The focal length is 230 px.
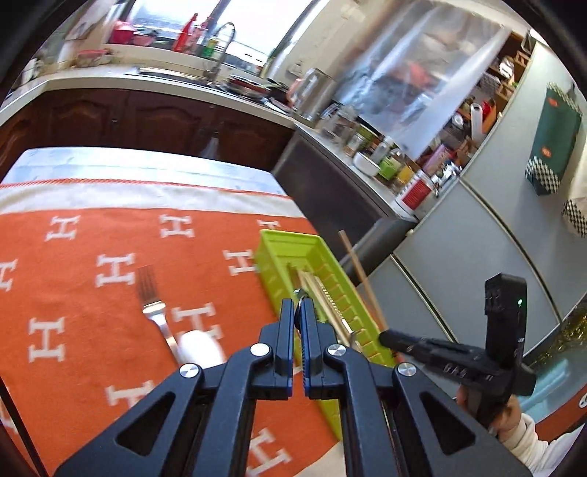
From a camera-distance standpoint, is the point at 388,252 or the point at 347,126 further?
the point at 347,126

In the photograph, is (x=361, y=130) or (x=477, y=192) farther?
(x=361, y=130)

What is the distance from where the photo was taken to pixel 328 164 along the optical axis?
818 mm

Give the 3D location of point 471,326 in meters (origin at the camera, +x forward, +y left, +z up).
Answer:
(0.474, -0.523, -0.226)

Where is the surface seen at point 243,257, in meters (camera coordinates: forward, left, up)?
(0.322, 0.071, -0.011)

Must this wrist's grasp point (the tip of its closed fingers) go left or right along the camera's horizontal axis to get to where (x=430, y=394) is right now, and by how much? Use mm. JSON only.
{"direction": "right", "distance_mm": 43}

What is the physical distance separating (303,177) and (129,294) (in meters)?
0.834

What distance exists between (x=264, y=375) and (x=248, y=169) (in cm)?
55.6

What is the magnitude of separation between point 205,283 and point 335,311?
189mm

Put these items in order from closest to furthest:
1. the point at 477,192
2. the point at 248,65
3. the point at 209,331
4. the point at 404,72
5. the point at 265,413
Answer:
the point at 265,413 → the point at 209,331 → the point at 477,192 → the point at 404,72 → the point at 248,65

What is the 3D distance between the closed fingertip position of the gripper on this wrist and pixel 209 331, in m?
0.133

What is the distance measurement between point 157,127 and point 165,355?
2.601 ft

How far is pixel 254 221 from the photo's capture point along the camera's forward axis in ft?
1.300

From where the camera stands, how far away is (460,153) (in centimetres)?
60.3

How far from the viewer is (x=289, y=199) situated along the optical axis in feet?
1.758

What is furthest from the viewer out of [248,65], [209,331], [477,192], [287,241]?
[248,65]

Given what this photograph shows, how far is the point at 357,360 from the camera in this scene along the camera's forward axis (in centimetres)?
7.3

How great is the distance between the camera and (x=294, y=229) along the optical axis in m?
0.449

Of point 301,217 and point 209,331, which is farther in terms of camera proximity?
point 301,217

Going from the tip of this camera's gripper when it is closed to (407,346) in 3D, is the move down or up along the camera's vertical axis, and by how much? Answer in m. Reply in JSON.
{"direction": "down", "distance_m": 0.060}

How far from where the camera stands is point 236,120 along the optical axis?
78.2 centimetres

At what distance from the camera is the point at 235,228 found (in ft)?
1.172

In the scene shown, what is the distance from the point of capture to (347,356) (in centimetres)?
7.5

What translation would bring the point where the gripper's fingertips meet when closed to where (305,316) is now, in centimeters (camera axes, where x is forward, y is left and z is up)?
(-2.7, -0.6, 0.3)

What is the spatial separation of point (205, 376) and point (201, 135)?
90.4cm

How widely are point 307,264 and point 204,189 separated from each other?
230mm

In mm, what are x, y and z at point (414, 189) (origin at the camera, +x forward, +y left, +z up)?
(691, -427, 209)
